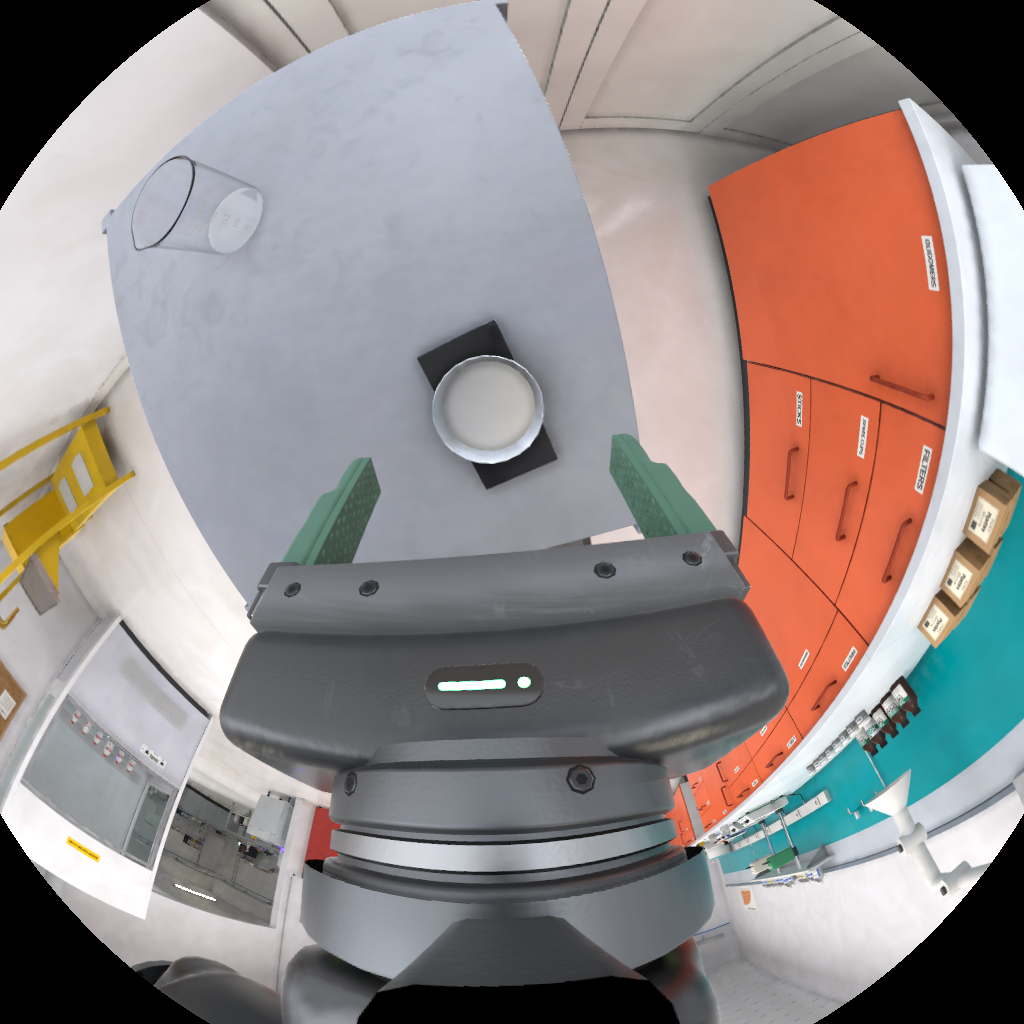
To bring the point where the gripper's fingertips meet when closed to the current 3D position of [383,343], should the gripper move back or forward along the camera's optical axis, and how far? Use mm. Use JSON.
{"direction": "forward", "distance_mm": 78}

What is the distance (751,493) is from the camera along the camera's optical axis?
1122mm

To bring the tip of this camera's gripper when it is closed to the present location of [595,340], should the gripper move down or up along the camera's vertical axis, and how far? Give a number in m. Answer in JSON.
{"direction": "up", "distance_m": 0.108}

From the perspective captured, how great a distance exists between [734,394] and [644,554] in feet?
4.530

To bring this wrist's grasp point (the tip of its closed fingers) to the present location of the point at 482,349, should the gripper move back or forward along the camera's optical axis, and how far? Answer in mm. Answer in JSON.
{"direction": "forward", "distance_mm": 78}

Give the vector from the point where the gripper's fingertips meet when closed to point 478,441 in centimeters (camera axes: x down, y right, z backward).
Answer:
(-3.2, -1.7, -11.0)

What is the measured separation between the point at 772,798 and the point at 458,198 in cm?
309.8

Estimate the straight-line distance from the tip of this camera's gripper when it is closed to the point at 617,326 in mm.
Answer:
169

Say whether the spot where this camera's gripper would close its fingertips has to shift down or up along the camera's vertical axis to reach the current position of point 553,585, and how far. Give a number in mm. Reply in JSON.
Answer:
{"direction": "down", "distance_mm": 37}

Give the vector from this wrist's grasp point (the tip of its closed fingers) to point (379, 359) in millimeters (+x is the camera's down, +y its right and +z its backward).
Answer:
(-94, -92, -83)

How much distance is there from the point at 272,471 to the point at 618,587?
32.9 centimetres

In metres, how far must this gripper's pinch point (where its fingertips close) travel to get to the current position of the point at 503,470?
0.124

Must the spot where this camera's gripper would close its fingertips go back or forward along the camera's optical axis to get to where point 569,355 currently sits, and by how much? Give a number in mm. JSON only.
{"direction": "forward", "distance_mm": 90}

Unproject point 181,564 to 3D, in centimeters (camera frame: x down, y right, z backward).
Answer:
(28.9, -181.9, -136.3)

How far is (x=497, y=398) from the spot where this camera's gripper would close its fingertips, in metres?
0.113

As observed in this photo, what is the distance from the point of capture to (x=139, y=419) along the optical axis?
0.981 m

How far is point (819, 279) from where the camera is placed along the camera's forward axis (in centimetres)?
47.9

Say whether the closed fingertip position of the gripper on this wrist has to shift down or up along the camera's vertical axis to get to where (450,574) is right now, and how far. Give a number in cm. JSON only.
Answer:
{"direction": "down", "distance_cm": 3.6}

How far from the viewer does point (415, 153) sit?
6.51 inches

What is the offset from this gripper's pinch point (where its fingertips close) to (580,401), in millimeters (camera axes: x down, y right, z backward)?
(-64, 63, -107)
